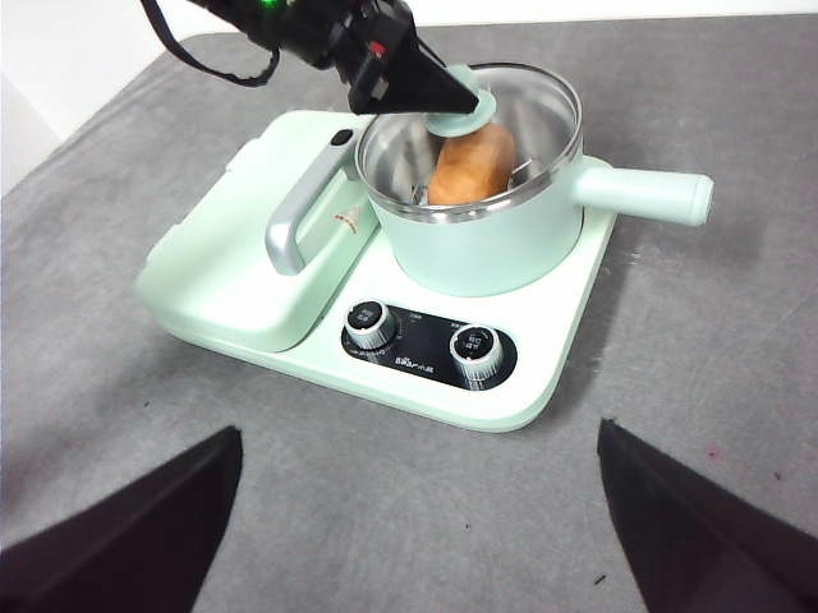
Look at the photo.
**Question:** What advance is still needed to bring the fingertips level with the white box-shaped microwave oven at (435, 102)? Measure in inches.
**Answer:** Not in the image.

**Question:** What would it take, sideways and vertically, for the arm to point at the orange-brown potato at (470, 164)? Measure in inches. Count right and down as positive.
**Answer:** (1.4, -0.8)

